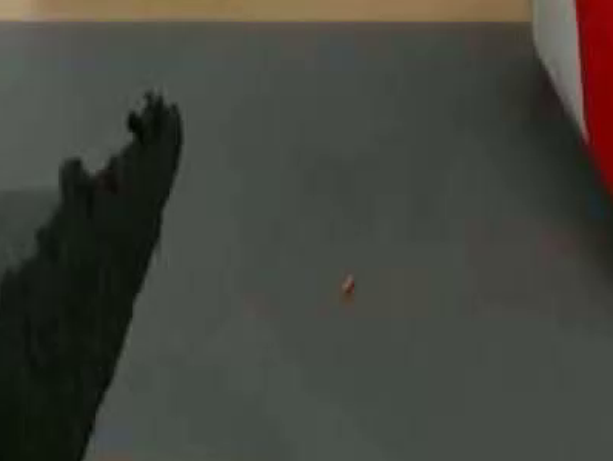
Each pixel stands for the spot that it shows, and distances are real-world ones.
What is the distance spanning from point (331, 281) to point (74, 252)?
0.266 metres

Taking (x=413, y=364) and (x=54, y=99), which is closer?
(x=413, y=364)

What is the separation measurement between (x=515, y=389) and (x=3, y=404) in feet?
0.782

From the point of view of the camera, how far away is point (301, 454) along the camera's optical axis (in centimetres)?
28.5

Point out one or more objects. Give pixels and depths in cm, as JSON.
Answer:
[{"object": "grey mat", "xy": [382, 225], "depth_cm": 38.9}]

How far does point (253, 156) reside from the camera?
45.9 centimetres

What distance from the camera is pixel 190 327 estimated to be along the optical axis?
34.6 centimetres

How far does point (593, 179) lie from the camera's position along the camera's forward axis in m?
0.395

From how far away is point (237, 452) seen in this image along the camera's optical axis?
0.951 ft

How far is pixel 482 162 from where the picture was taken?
1.395ft

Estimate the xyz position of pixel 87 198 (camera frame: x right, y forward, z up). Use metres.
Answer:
(-0.026, 0.099, 0.003)

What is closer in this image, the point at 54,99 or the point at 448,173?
the point at 448,173

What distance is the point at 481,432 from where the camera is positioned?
278mm

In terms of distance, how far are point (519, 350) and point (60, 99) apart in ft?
1.202

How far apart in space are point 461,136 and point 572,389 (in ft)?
0.617

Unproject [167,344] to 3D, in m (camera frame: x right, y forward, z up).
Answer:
(-0.057, 0.339, -0.036)

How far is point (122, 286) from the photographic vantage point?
10.6cm
